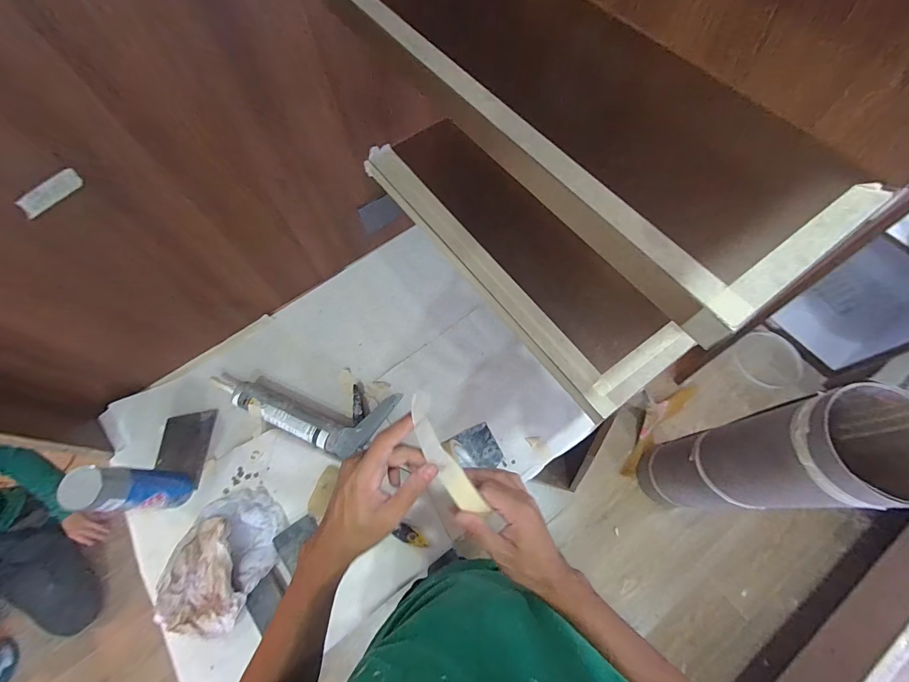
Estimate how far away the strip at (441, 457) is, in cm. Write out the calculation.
Edge pixels: (413, 394), (486, 514)
Physical size ≈ 14.8 cm
Apparent size = √((486 - 413)² + (514 - 394)²) = 140 px
Focal length ≈ 400 px
Depth = focal length × physical size / apparent size = 400 × 14.8 / 140 = 42.3 cm
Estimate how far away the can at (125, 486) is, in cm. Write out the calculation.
Edge pixels: (57, 487), (194, 491)
Physical size ≈ 23.4 cm
Apparent size = √((194 - 57)² + (491 - 487)²) = 137 px
Depth = focal length × physical size / apparent size = 400 × 23.4 / 137 = 68.3 cm
